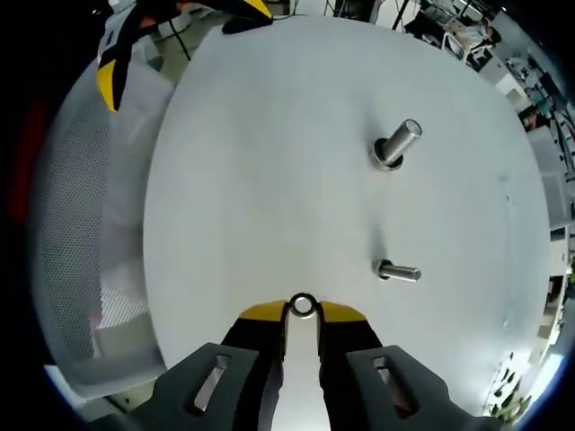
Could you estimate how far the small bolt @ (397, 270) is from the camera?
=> Around 13 cm.
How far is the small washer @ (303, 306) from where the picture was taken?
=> Around 12 cm.
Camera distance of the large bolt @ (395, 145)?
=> Around 15 cm.
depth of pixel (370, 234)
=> Around 17 cm.
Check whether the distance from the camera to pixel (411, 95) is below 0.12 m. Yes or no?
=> No.
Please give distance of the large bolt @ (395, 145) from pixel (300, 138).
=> Around 10 cm.
